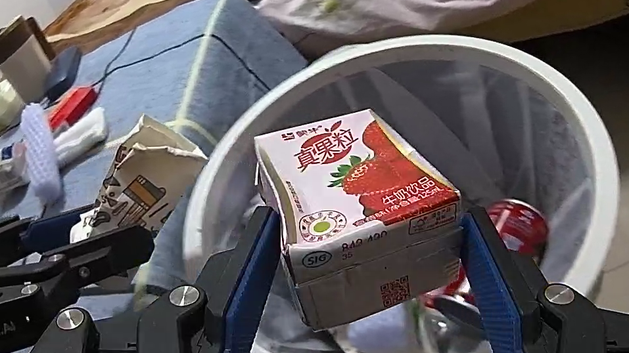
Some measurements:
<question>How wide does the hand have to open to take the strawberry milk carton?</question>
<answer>about 4.8 centimetres</answer>
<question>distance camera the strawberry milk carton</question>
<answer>about 10.4 centimetres</answer>
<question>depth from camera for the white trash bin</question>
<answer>about 28.2 centimetres</answer>
